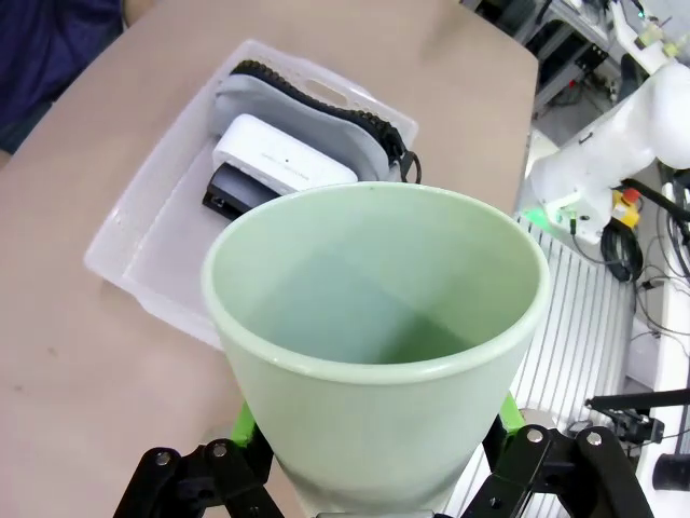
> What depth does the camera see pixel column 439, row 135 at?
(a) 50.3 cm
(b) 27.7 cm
a
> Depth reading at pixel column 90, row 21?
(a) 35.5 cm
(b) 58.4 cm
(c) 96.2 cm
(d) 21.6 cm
a
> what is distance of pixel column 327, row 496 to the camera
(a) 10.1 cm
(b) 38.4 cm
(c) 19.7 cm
a
